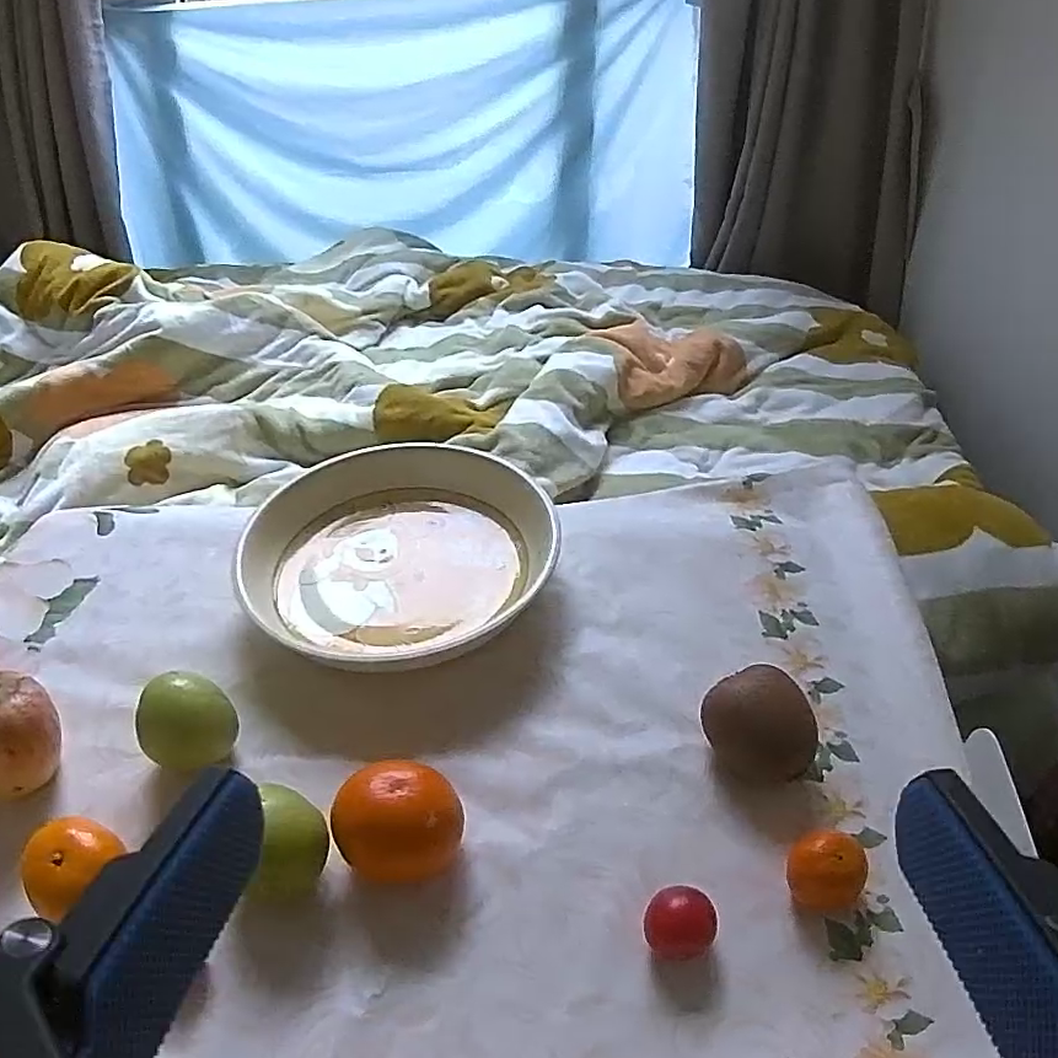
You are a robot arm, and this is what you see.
Which side of the photo is the kiwi on, right or left?
Answer:
Right.
When handing tools across in bottom-to-top image order, which of the red tomato at (678, 924) or the kiwi passes over first?
Answer:
The red tomato.
